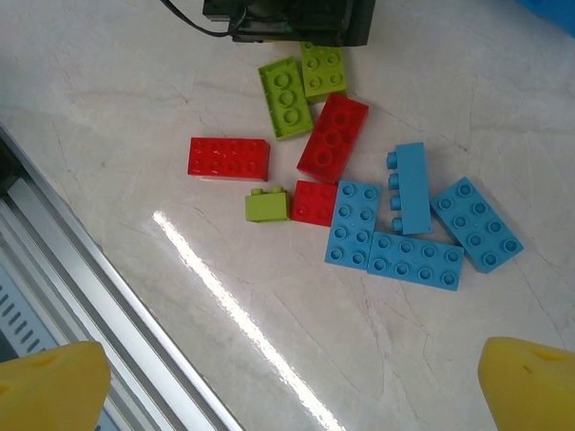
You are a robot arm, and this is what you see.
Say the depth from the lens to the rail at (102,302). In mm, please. 335 millimeters
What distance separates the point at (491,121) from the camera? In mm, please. 282 millimeters
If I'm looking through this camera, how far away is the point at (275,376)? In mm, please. 299 millimeters
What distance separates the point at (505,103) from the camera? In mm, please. 281 millimeters
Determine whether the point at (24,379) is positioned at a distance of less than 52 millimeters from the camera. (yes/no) no
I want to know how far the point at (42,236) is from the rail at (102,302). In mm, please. 90 millimeters
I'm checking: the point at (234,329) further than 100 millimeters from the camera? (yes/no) yes
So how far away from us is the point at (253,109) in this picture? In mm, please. 320 millimeters
